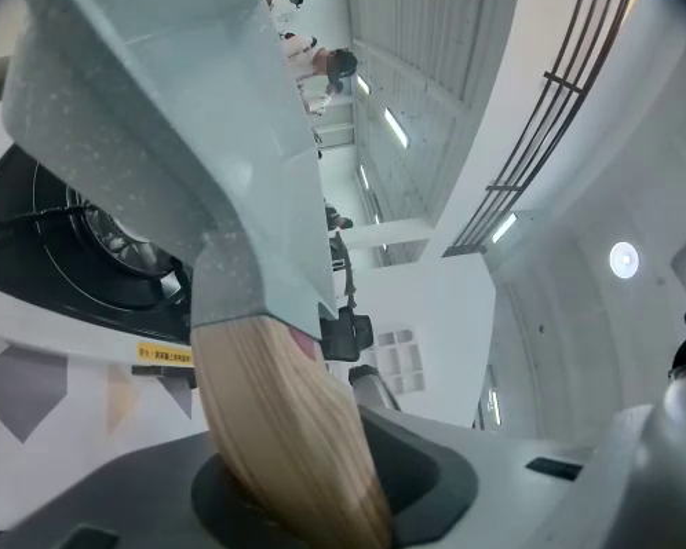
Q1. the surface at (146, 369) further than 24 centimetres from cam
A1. no

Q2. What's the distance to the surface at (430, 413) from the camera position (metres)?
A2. about 2.551 metres

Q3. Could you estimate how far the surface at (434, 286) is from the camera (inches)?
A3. about 136.2 inches

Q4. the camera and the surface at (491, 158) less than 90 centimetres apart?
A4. no

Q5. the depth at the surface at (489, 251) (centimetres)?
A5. about 437.0 centimetres

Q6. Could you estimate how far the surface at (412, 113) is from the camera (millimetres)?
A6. about 2993 millimetres

